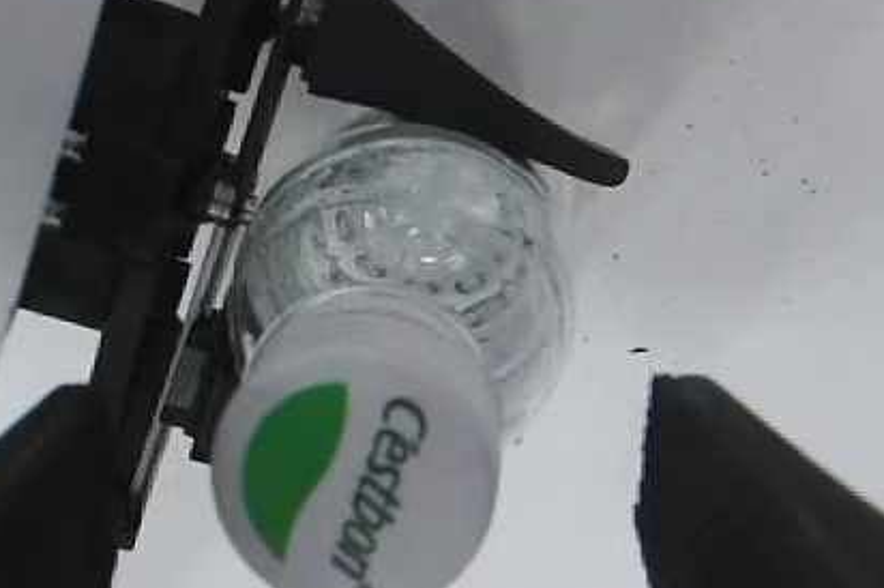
The forward offset of the bottle from the gripper's fingertips along the approach axis is 0.3 in.
You point straight at the white cap after moving 0.1 in left and 0.4 in up.
The alignment correction needed for the bottle in the gripper's frame is 0.1 in right and 0.6 in up.
